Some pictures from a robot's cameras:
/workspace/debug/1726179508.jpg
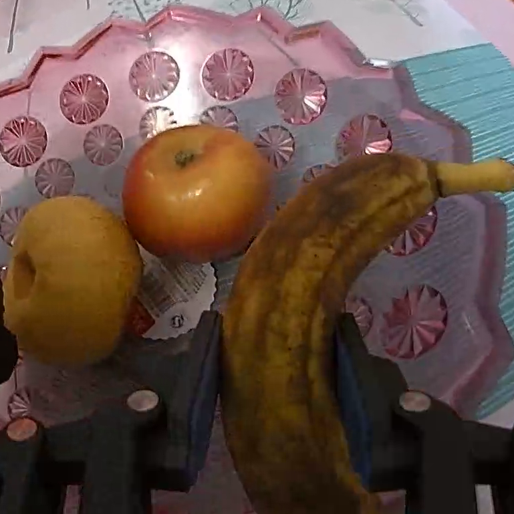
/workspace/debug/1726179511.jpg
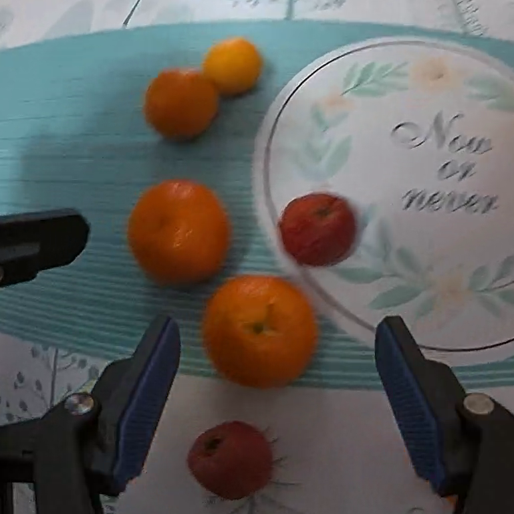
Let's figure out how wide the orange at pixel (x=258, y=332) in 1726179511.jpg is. 45 millimetres
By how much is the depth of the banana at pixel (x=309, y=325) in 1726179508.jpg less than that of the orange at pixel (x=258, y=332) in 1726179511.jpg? 36 millimetres
